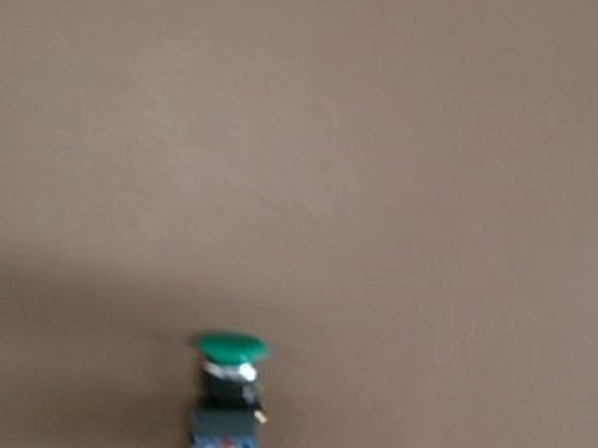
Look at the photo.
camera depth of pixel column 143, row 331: 39.5 centimetres
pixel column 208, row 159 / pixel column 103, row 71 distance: 7.3 centimetres
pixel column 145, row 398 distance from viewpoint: 39.7 centimetres
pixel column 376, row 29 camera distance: 42.1 centimetres
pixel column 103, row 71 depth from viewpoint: 38.7 centimetres
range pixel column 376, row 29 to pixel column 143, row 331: 22.2 centimetres
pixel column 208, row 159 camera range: 40.1 centimetres
